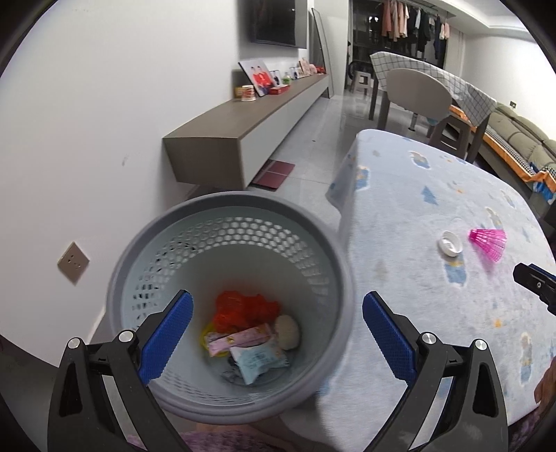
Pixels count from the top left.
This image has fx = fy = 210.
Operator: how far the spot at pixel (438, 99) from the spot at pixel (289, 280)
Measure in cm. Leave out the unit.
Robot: 110.3
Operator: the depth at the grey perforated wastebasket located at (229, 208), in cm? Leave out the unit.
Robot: 28.5
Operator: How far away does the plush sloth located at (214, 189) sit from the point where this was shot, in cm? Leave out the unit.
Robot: Not in the image
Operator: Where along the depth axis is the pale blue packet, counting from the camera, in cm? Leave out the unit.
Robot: 31.0
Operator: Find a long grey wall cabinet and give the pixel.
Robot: (243, 128)
